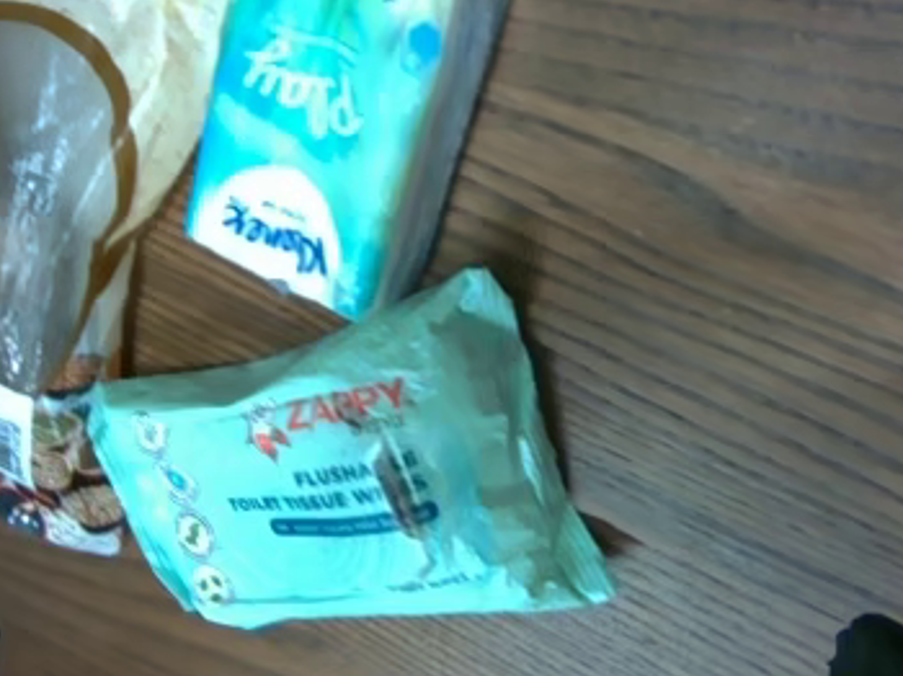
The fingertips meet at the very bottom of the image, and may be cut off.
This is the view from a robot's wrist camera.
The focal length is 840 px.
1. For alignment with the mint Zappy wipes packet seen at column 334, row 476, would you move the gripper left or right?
The answer is left.
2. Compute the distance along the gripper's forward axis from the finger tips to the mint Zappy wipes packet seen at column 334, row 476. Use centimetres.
Roughly 8.7 centimetres.
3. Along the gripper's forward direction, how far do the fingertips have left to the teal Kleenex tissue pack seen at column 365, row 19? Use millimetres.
It's 96 millimetres.
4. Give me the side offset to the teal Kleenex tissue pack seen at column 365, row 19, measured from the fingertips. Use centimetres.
Roughly 1.3 centimetres left for the teal Kleenex tissue pack seen at column 365, row 19.
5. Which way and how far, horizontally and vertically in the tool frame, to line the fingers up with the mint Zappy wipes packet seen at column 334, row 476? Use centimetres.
To center the mint Zappy wipes packet seen at column 334, row 476 on the tool axis, the gripper moves 2.3 centimetres left and 3.3 centimetres down.
